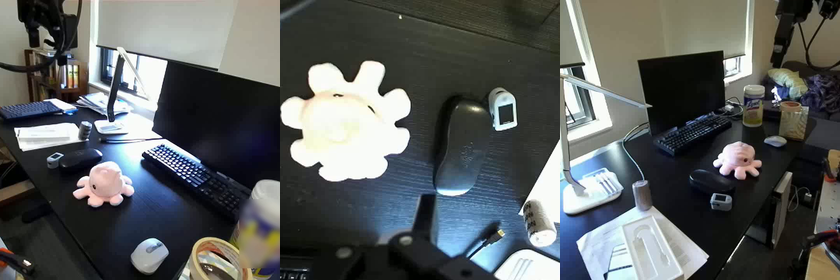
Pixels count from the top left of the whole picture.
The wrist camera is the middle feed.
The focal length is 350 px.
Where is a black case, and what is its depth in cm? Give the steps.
Location: (462, 147)
Edges: (442, 195), (475, 99)
Size in pixels = √((475 − 442)² + (195 − 99)²) = 102 px
True size ≈ 16.7 cm
Distance from the camera = focal length × true size ÷ size in pixels = 350 × 16.7 ÷ 102 = 57.3 cm
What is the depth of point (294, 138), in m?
0.510
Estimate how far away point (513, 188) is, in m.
0.678
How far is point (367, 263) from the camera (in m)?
0.111
